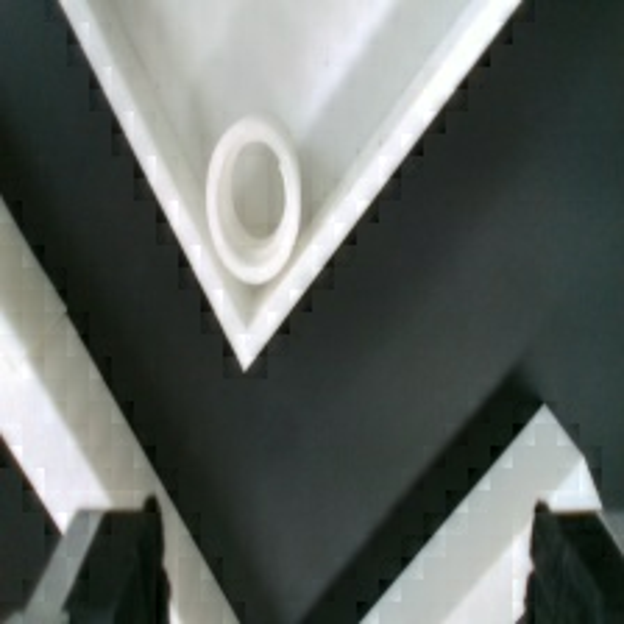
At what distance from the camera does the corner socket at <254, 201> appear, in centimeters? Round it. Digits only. 18
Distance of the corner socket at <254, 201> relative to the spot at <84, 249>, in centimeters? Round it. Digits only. 7
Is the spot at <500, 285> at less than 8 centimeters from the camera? nope
